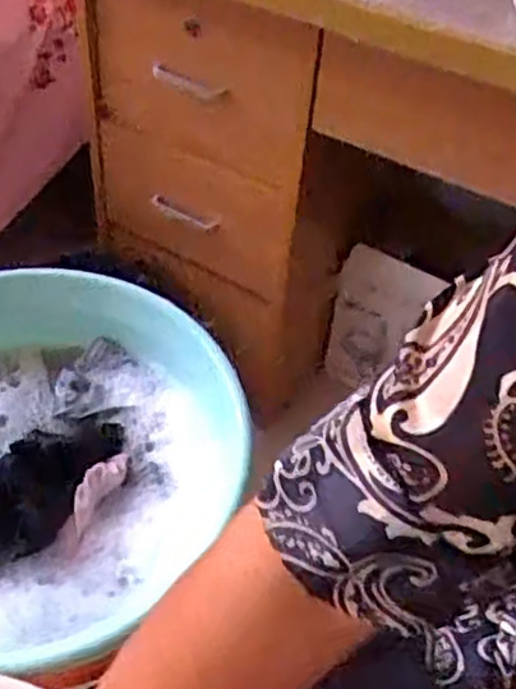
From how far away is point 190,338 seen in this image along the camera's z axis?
72.3 centimetres

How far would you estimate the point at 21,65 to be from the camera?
3.996ft

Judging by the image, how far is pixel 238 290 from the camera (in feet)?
3.966

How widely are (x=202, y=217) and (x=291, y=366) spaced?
288 millimetres

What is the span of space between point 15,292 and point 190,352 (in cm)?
16.6

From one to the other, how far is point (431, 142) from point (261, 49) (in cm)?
23.3

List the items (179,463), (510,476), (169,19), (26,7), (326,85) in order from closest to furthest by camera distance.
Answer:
(510,476) < (179,463) < (326,85) < (169,19) < (26,7)

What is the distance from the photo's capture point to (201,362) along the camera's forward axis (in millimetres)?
716

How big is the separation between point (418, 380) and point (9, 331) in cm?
49.0

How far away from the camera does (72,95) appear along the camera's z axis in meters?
1.340

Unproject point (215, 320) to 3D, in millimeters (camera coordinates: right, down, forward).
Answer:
(-65, -36, 1240)

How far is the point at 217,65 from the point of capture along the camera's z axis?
0.975 meters

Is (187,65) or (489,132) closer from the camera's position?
(489,132)

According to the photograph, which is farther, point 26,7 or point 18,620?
point 26,7

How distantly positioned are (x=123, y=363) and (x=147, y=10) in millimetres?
483

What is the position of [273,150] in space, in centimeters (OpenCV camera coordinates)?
(1.9, -24.5, 104.9)

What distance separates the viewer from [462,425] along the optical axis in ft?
1.036

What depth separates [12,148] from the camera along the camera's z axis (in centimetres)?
127.7

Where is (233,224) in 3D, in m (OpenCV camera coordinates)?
(-0.035, -0.165, 1.139)

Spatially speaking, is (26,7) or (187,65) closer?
(187,65)

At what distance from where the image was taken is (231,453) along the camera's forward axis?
2.188 ft

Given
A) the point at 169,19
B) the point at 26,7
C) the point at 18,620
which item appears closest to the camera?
the point at 18,620

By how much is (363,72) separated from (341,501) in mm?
571
